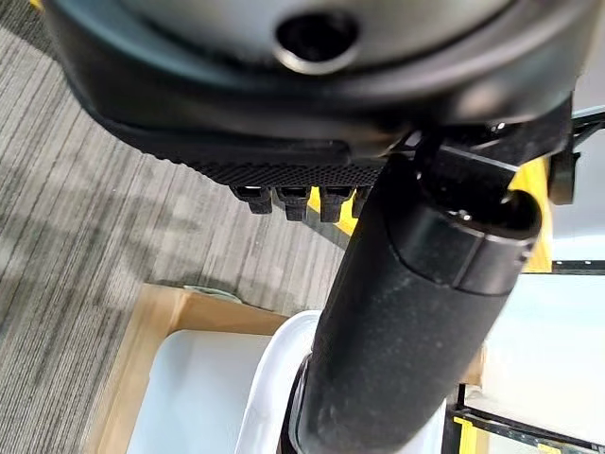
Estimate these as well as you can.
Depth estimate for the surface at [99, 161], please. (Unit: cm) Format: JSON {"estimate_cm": 50.4}
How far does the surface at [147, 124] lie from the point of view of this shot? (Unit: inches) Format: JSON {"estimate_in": 2.2}
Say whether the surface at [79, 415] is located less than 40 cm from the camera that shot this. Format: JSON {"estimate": false}
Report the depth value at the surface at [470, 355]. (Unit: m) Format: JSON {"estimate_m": 0.078}
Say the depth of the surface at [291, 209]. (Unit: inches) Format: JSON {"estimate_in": 7.2}
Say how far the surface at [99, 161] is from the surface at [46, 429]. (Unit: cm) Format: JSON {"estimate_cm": 45.3}
